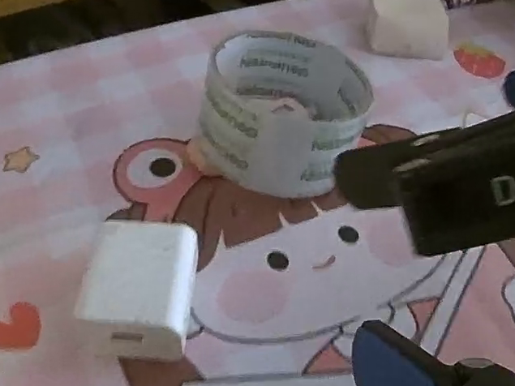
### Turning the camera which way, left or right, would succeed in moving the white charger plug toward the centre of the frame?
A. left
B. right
A

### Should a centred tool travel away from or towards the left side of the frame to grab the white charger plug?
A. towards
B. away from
A

